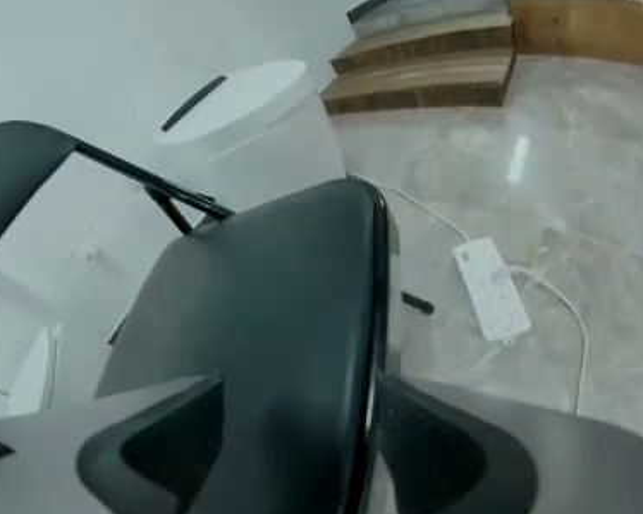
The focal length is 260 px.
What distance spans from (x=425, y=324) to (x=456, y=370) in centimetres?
11.7

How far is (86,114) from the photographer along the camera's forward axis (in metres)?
0.705

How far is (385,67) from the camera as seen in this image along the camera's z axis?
1.219 meters

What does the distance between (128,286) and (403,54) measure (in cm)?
183.5

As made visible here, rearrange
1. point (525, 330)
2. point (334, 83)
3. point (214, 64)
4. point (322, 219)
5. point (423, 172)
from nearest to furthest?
point (322, 219) < point (525, 330) < point (423, 172) < point (214, 64) < point (334, 83)

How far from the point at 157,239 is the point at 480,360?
1.282 meters

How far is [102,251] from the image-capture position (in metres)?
0.910

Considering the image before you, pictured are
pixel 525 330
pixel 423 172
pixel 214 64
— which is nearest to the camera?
pixel 525 330

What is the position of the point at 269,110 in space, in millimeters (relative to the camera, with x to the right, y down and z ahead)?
(-105, -309, 495)

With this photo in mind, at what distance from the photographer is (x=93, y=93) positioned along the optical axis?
2.286ft

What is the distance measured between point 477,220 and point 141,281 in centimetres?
135.6

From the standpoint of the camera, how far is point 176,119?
2.336 ft

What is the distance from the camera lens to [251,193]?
0.711m

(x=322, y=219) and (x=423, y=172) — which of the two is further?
(x=423, y=172)

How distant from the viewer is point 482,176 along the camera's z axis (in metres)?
0.700

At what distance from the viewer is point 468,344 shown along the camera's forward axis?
1.602 ft

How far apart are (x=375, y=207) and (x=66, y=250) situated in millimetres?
1268

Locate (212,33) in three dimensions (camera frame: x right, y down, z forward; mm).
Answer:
(-493, -1074, 934)

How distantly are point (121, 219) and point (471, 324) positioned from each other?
4.274ft

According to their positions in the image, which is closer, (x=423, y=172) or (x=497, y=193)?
(x=497, y=193)

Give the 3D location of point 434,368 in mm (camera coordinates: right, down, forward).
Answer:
(231, 225, 492)

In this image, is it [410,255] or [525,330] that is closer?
[525,330]

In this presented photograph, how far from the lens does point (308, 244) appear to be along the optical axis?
16.3 centimetres
